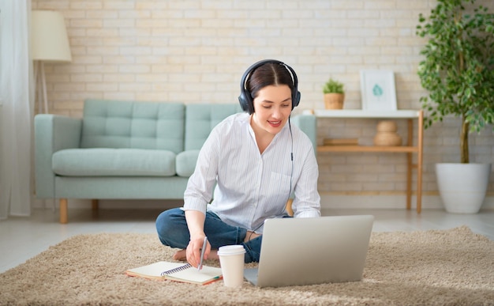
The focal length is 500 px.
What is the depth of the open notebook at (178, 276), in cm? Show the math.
Edges: (130, 269), (220, 279)
Actual size ≈ 30.2 cm
Apparent size = √((220 − 130)² + (279 − 269)²) = 91 px
Distance from the camera = focal length × actual size / apparent size = 500 × 30.2 / 91 = 165.9 cm
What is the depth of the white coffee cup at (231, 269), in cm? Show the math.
Edges: (231, 245), (231, 287)
Actual size ≈ 12.7 cm
Apparent size = 287 − 245 = 42 px
Distance from the camera = focal length × actual size / apparent size = 500 × 12.7 / 42 = 151.2 cm
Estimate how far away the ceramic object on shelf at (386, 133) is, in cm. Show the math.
Edges: (373, 140), (401, 140)
Actual size ≈ 22.2 cm
Apparent size = 401 − 373 = 28 px
Distance from the camera = focal length × actual size / apparent size = 500 × 22.2 / 28 = 396.4 cm
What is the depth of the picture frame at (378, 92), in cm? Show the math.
Edges: (378, 69), (378, 110)
Actual size ≈ 33.6 cm
Apparent size = 110 − 69 = 41 px
Distance from the camera = focal length × actual size / apparent size = 500 × 33.6 / 41 = 409.8 cm
